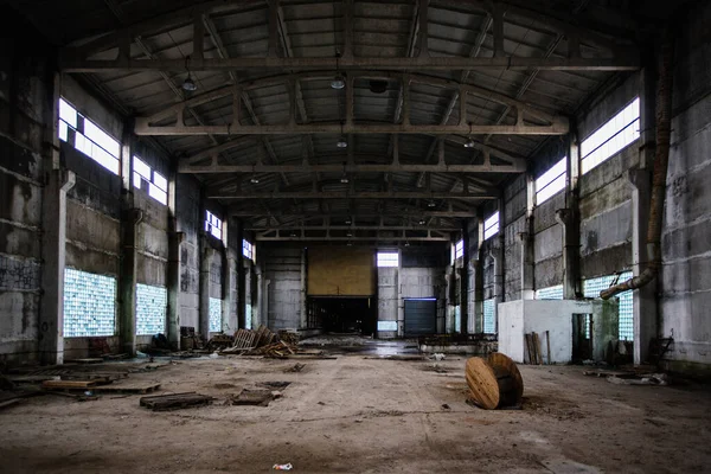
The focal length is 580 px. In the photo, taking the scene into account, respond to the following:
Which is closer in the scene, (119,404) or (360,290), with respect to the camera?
(119,404)

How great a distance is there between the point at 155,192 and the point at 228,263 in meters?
11.1

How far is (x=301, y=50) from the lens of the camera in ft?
62.3

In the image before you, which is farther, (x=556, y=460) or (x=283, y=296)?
(x=283, y=296)

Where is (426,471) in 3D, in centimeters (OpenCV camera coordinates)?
(68, 226, 561)

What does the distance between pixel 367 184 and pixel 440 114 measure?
44.9 ft

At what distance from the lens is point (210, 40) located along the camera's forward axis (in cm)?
1742

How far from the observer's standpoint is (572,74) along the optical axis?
714 inches

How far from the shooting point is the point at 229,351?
23.6m

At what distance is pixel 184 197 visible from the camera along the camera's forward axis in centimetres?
2677

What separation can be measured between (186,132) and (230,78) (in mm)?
2523

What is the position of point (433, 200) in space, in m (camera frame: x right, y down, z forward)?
(4.78, -2.23, 35.75)

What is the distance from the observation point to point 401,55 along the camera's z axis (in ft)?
63.1

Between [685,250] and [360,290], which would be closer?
[685,250]

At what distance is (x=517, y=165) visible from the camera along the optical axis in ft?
82.9

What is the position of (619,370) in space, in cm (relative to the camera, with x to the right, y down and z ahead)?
(712, 360, 1566)

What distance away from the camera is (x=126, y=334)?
20.1m

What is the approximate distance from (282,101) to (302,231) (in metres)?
17.1

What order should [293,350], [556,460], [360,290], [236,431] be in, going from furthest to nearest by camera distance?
[360,290]
[293,350]
[236,431]
[556,460]

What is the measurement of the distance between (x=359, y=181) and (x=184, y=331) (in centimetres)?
1494

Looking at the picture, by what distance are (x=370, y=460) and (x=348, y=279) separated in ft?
126

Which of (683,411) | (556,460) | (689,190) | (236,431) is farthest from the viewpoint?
(689,190)

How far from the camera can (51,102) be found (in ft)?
52.0
